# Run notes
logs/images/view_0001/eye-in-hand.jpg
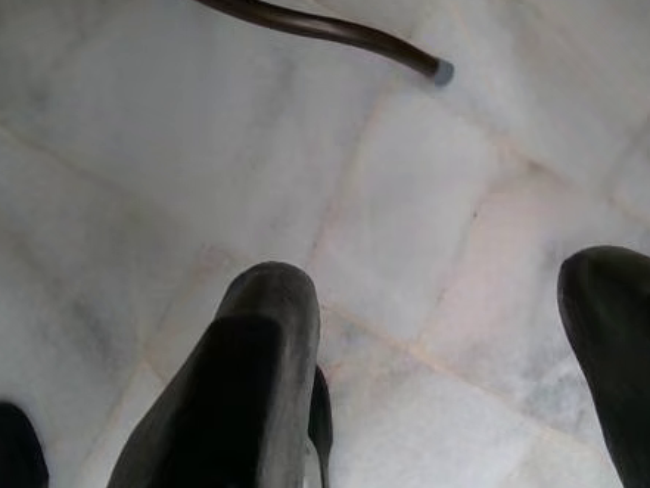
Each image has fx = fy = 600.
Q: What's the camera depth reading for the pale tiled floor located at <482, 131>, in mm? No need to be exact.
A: 661 millimetres
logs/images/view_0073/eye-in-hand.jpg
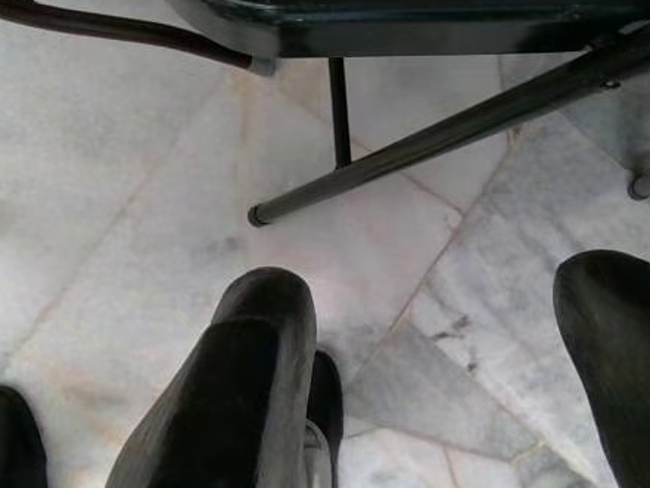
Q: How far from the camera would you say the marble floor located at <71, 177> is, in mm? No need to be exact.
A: 685 millimetres
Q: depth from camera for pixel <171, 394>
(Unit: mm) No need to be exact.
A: 69 millimetres
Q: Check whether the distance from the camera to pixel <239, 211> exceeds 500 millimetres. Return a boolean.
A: true
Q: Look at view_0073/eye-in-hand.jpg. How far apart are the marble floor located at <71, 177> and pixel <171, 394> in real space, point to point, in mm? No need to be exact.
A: 676 millimetres
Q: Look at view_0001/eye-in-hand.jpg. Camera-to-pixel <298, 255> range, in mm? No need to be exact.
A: 658 millimetres
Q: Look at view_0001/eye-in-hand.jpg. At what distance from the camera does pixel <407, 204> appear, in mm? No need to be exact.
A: 658 millimetres
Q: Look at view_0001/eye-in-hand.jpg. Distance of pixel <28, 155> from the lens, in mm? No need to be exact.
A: 677 millimetres
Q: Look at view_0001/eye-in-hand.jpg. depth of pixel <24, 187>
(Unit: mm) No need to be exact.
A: 674 millimetres
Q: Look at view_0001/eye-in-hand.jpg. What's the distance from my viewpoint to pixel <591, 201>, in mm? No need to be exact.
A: 654 millimetres
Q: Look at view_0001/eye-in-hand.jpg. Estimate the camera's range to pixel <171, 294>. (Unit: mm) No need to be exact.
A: 659 millimetres
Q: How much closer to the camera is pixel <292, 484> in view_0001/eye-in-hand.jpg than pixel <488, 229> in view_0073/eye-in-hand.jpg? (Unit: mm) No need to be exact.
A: 590 millimetres
